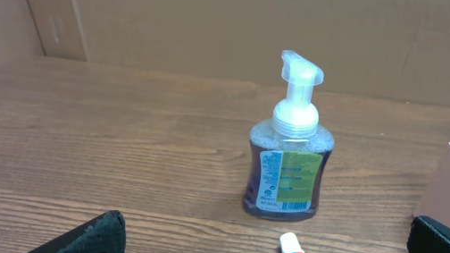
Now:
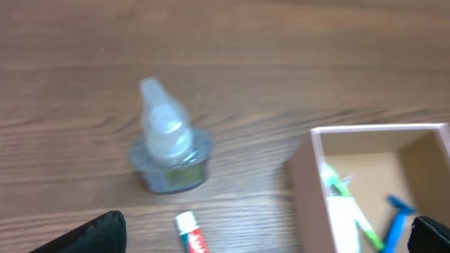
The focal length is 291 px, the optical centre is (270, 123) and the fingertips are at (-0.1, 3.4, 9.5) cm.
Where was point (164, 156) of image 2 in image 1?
[289, 120]
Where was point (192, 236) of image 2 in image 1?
out of view
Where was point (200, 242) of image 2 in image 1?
out of view
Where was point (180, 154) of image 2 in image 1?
[305, 124]
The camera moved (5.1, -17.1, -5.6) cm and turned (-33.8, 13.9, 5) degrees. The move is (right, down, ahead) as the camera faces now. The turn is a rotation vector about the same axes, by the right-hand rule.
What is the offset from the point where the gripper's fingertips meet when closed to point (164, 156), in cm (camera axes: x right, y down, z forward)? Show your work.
In image 1: (289, 120)
Lens distortion: small
Corrected for the turn = (289, 120) rotated by (33.8, -13.9, -5) degrees = (203, -77)
Parallax in y = -77 - 156 = -233 px
Pixels from centre = -77 - 123 = -200 px
Depth = (focal length * move down - pixels from centre * move ahead) / parallax = (291 * (-17.1) - (-200) * (-5.6)) / (-233) = (-4976.1 - 1120) / (-233) = -6096.1 / (-233) = 26.2 cm
Right of the camera = (x - centre x) * depth / focal length = (164 - 270) * 26.2 / 291 = -9.5 cm
Down from the camera = (y - centre y) * depth / focal length = (156 - 123) * 26.2 / 291 = 3.0 cm
Offset = (right, down, depth) - fingertips = (-9.5, 3.0, 26.2) - (-0.1, 3.4, 9.5) = (-9.4, -0.4, 16.7) cm
Between the fingers? no
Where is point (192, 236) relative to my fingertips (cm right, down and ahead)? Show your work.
In image 1: out of view, so can't triangulate
Estimated depth ~ 32.9 cm
Right of the camera = (x - centre x) * depth / focal length = (192 - 270) * 32.9 / 291 = -8.8 cm
Down from the camera = (y - centre y) * depth / focal length = (236 - 123) * 32.9 / 291 = 12.8 cm
Offset = (right, down, depth) - fingertips = (-8.8, 12.8, 32.9) - (-0.1, 3.4, 9.5) = (-8.7, 9.4, 23.4) cm
Between the fingers? no
